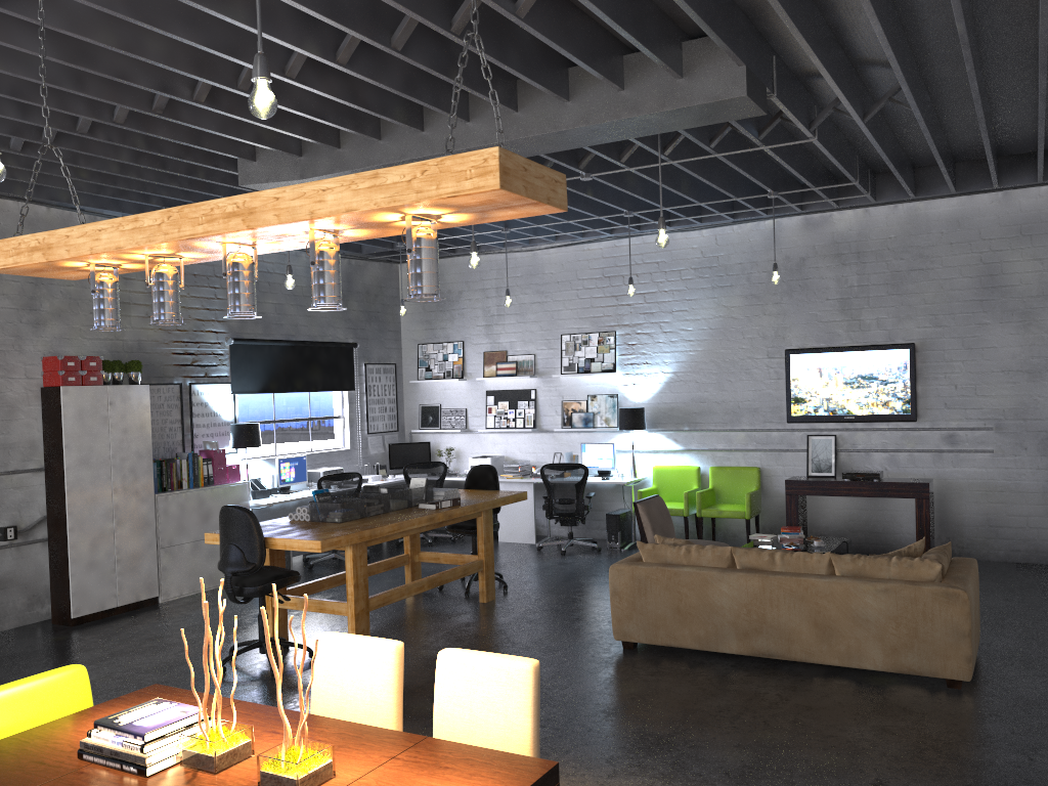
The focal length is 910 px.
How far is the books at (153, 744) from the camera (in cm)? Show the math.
Edges: (86, 737), (192, 736)
True size ≈ 33.8 cm
Size in pixels = sqrt((192 - 86)^2 + (737 - 736)^2) = 106 px
Distance = focal length * true size / size in pixels = 910 * 33.8 / 106 = 290.2 cm
